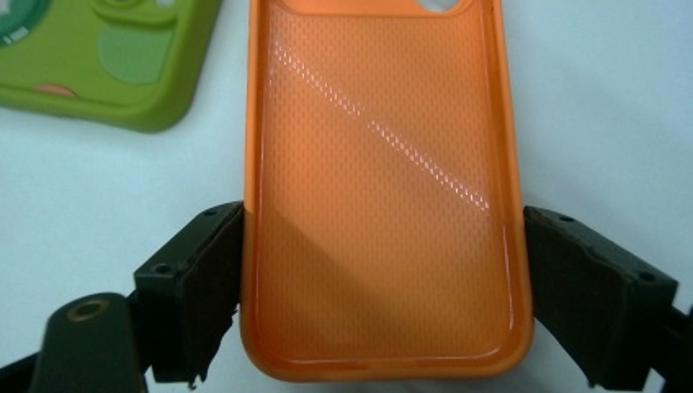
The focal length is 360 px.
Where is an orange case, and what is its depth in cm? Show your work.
Location: (386, 280)
Opposite edges: (245, 189), (518, 189)
Span in pixels = 518 - 245 = 273 px
Actual span: about 6.6 cm
Distance from the camera = focal length * actual span / span in pixels = 360 * 6.6 / 273 = 8.7 cm
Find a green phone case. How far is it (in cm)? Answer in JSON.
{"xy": [102, 58], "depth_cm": 11.8}
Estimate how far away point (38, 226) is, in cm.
12.0
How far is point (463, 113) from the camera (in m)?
0.095
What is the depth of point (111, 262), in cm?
11.6
